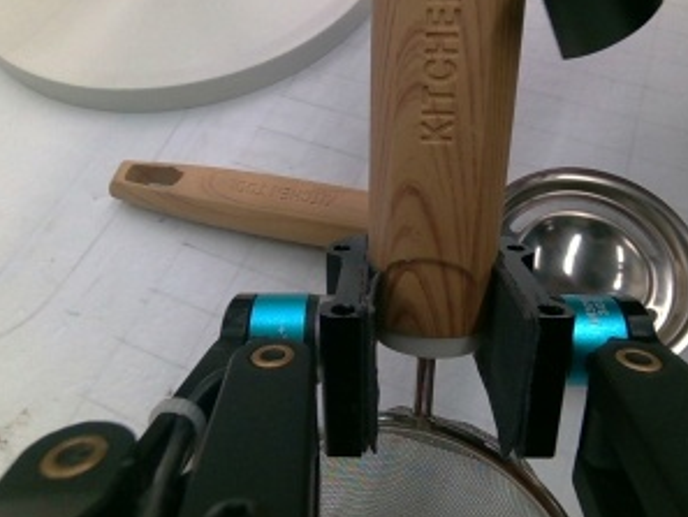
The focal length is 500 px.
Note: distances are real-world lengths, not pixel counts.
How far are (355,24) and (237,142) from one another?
0.268 feet

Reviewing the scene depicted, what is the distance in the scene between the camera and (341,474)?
0.100 meters

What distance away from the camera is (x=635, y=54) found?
21.3cm

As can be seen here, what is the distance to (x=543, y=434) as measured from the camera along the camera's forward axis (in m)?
0.073

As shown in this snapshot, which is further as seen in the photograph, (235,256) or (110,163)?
(110,163)

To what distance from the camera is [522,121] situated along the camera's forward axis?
20.0cm

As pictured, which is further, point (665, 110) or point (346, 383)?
point (665, 110)

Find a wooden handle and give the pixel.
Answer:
(232,193)

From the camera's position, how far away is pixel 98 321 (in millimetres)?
175

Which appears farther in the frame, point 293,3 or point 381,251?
point 293,3

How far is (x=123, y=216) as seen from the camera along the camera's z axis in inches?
7.63

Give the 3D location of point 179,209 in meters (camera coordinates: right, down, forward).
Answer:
(-0.058, -0.017, 0.181)

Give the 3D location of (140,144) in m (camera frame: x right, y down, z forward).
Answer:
(-0.083, -0.046, 0.210)

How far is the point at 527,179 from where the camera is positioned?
16.9 cm

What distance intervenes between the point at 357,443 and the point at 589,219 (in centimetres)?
12.3

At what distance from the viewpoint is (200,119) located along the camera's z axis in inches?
8.40

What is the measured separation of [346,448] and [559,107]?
0.178 m

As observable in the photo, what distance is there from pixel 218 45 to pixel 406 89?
0.171 metres

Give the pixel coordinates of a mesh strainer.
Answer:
[441, 485]
